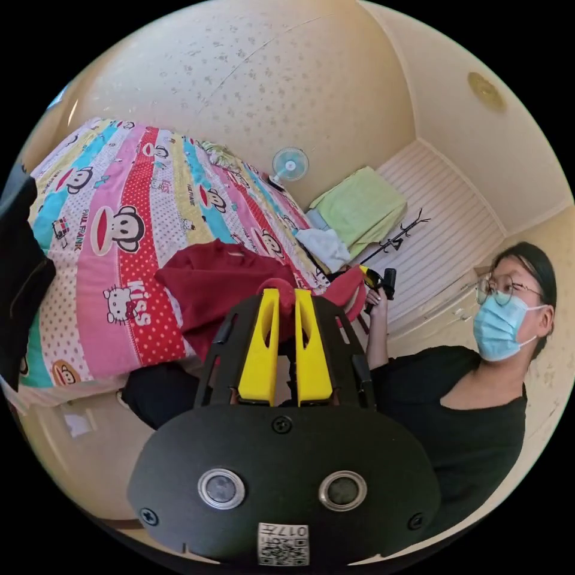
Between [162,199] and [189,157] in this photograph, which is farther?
[189,157]

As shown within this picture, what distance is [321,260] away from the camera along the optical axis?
3.428 feet

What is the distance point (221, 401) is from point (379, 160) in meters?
3.356

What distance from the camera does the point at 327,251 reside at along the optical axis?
3.395ft

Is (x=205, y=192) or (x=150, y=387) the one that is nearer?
(x=150, y=387)

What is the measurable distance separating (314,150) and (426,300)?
2663 mm

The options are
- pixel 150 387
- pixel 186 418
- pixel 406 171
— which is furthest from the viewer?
pixel 406 171

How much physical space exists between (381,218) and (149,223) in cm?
253.3

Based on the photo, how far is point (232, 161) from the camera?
3.451 feet

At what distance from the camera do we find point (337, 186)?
2.280 m

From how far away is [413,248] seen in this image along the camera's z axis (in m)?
2.134

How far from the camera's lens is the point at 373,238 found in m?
2.212

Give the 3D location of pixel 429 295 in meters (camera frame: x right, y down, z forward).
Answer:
(2.185, 0.032, 2.094)

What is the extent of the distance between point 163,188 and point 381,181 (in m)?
2.664

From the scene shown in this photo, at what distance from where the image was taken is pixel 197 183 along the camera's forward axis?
67.2 centimetres

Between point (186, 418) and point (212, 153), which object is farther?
point (212, 153)

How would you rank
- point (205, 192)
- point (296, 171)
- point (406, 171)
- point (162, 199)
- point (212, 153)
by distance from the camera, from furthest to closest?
point (406, 171) → point (296, 171) → point (212, 153) → point (205, 192) → point (162, 199)

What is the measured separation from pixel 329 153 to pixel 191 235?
2167 mm

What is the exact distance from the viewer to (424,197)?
187.8 centimetres

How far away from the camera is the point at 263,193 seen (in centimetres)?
125.4

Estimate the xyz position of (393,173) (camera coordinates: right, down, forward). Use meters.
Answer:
(1.754, -2.010, 2.064)

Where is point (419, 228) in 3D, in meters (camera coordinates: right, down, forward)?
(2.012, -1.002, 2.023)

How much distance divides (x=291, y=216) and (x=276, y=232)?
49.6cm
